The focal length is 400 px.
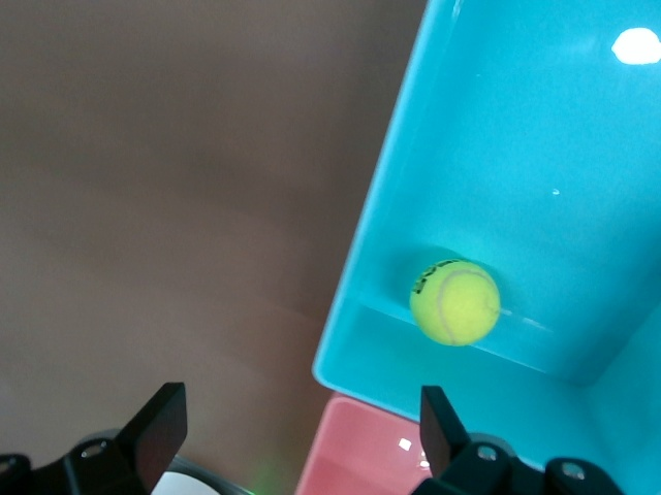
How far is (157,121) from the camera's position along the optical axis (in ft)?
1.10

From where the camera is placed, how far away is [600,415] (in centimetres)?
30.5

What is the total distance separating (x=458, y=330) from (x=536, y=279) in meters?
0.09

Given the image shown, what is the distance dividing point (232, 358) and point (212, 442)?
0.504 feet

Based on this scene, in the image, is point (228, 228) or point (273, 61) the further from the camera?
point (228, 228)

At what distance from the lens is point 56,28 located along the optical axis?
0.32m

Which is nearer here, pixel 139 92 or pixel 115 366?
pixel 139 92

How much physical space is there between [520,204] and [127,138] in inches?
12.94

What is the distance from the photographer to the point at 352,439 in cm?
42.9

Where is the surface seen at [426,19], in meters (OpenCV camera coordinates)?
(0.045, -0.112, 0.193)

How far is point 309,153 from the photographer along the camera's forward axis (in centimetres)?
31.2

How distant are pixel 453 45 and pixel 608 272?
196mm

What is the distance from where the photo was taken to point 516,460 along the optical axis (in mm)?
105

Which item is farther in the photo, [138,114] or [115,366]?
[115,366]

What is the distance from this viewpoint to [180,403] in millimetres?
145

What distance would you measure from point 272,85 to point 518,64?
170 millimetres

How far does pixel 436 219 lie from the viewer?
306mm

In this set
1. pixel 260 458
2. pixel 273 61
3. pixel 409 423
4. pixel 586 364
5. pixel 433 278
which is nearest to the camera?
pixel 433 278

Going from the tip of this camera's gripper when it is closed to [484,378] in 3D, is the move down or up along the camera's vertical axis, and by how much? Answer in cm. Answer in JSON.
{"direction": "down", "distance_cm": 4.4}

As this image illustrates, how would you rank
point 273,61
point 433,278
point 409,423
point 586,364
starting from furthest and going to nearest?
point 409,423 → point 586,364 → point 273,61 → point 433,278

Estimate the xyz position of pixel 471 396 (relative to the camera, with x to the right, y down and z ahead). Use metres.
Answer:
(0.104, 0.111, 0.298)

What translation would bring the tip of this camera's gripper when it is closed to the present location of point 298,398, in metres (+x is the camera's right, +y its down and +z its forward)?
(-0.026, 0.101, 0.264)

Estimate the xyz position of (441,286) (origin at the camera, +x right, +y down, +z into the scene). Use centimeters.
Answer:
(7.2, 2.5, 26.5)

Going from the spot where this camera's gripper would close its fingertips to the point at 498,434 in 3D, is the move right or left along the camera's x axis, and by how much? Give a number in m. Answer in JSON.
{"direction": "right", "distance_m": 0.125}

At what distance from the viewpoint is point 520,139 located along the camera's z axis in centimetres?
26.9

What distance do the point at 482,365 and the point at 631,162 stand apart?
183 millimetres

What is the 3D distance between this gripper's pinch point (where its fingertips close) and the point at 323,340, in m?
0.12
